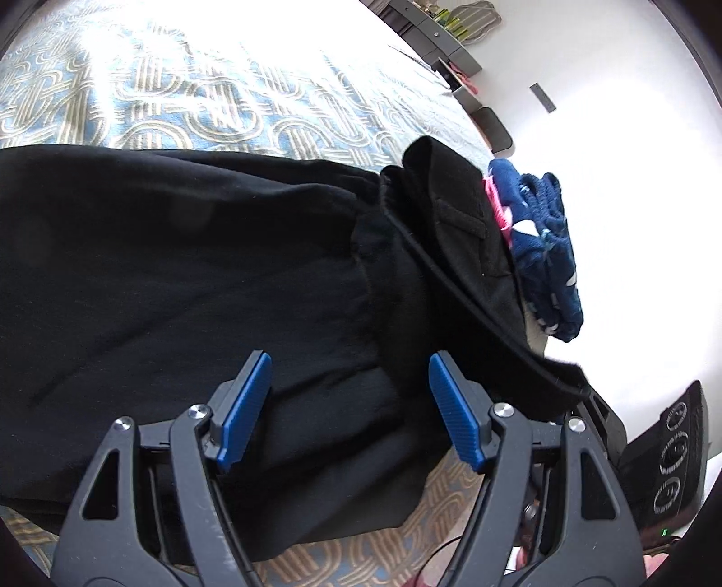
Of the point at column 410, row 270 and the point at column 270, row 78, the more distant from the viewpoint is the point at column 270, row 78.
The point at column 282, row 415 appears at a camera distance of 5 in.
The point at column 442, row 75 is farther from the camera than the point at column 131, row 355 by 58 in.
